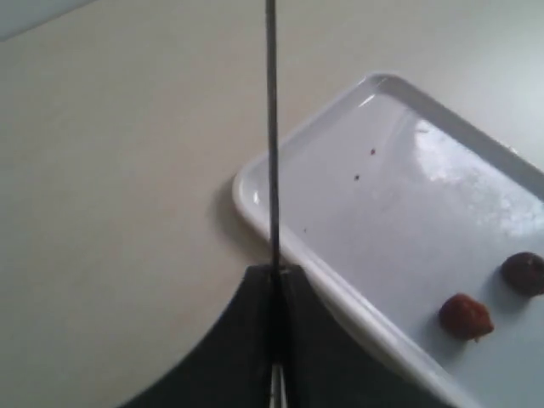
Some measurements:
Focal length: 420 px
Please report the distance between the lens and the tray located at (256, 195). A rough figure will do. Answer in a sentence.
=> I'd estimate 284mm.
Depth to the point at (337, 189), please. A rough figure will do. Tell me briefly.
=> Roughly 295mm.
Judging by depth only, is the point at (242, 336) nearer to the viewer than the point at (126, 195)? (yes/no)
=> yes
The point at (400, 324) — depth? A rough figure will do. Tell me briefly.
=> Depth: 250mm.
Tell me the distance from the viewpoint to the point at (400, 250). A rough figure will do. Tell me briefly.
=> Looks like 275mm.
Given 600mm, is the point at (398, 266) nearer the camera than that? (yes/no)
=> yes
At what distance from the camera does the point at (408, 342) appear? A rough figure will do. Tell me briefly.
=> Depth: 243mm.
